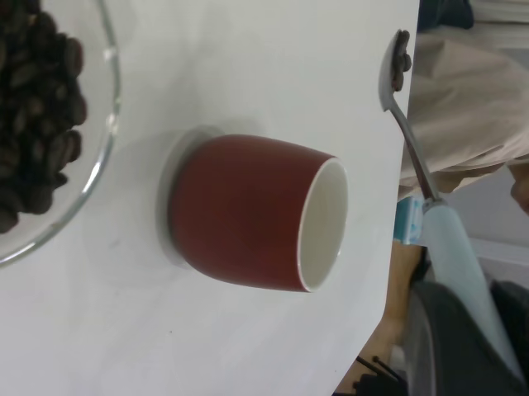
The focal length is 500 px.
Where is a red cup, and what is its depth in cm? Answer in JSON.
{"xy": [240, 214], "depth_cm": 27.8}
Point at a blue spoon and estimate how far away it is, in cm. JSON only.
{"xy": [454, 256], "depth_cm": 12.0}
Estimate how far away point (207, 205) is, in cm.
28.7
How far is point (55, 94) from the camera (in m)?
0.140
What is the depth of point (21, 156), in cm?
13.1
